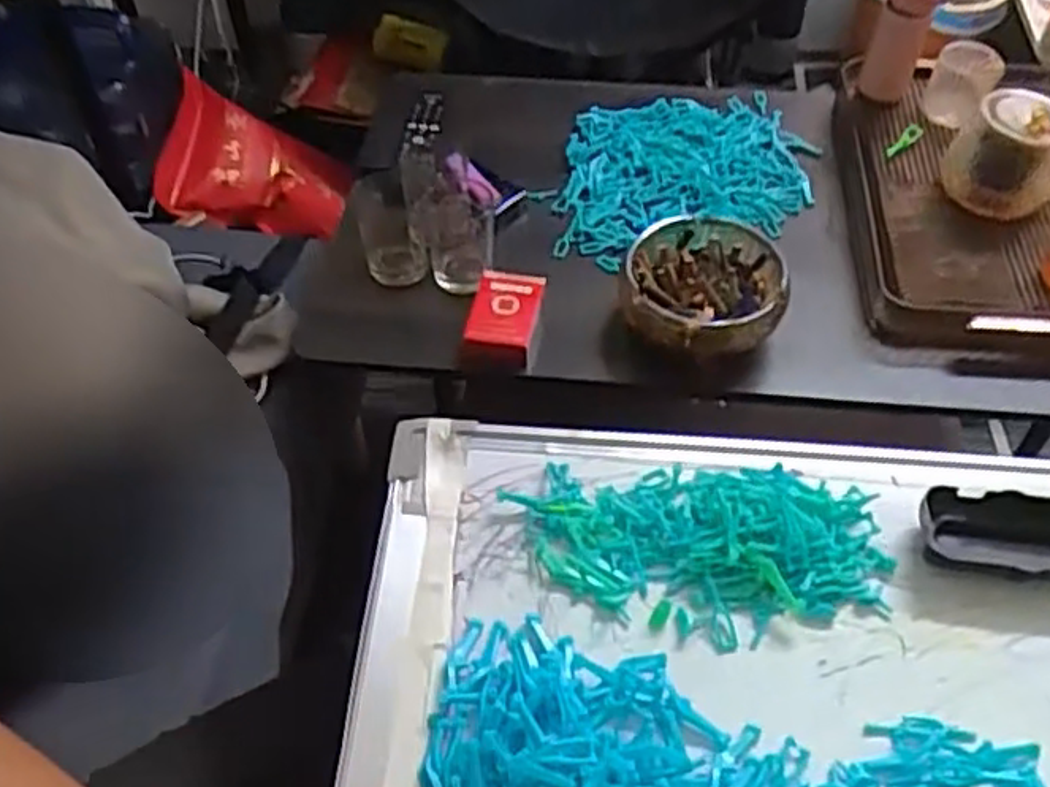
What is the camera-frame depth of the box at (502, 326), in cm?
84.0
